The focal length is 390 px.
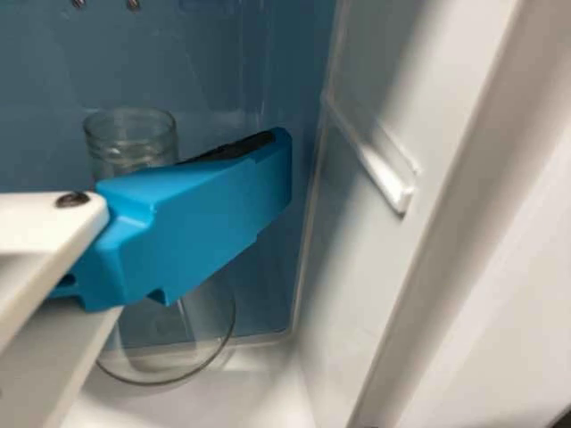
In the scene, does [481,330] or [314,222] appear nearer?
[481,330]

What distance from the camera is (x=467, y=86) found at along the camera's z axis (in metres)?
0.074

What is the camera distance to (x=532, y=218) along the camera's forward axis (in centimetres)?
7.9

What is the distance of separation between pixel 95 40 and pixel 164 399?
0.214 m

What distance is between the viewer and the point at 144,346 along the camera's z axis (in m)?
0.223

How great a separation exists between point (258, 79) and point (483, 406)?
0.220m

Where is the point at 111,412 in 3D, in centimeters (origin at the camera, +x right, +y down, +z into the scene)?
(-8.8, 10.2, 20.2)

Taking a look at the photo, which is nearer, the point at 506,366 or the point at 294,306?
the point at 506,366

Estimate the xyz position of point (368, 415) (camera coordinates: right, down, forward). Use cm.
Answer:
(3.3, 7.5, 14.7)

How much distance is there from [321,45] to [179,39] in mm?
133

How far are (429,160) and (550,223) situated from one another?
0.026 m

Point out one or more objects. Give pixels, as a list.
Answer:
- clear glass flask (134, 143)

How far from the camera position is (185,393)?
8.34 inches

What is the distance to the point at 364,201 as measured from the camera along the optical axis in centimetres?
12.2

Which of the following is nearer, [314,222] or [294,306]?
[314,222]

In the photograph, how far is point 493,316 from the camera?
0.092m

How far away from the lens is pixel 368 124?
0.115 m

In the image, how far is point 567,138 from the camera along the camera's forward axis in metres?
0.070
